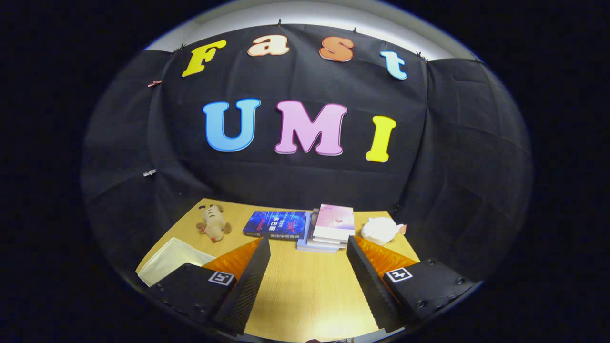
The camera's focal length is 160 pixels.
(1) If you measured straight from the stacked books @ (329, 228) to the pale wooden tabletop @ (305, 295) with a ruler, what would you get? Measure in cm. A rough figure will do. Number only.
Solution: 31
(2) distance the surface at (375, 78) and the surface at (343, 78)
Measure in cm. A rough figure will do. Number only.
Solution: 18
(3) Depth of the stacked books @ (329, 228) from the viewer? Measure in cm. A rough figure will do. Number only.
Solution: 57
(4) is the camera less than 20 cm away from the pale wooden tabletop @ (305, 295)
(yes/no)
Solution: No
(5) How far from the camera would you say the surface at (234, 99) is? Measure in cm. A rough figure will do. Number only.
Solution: 66
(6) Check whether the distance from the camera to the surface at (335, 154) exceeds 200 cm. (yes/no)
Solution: No
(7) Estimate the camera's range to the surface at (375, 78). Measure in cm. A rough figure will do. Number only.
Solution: 61
